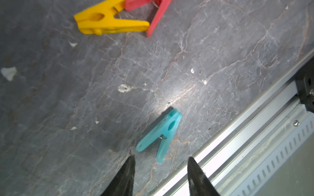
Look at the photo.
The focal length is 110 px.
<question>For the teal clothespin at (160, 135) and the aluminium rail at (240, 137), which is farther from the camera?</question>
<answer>aluminium rail</answer>
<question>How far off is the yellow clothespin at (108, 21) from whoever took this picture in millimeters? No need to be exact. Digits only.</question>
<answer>86</answer>
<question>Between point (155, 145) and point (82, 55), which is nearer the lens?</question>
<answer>point (82, 55)</answer>
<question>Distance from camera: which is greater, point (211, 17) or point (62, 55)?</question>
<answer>point (211, 17)</answer>
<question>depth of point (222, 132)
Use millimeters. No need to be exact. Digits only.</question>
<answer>147</answer>
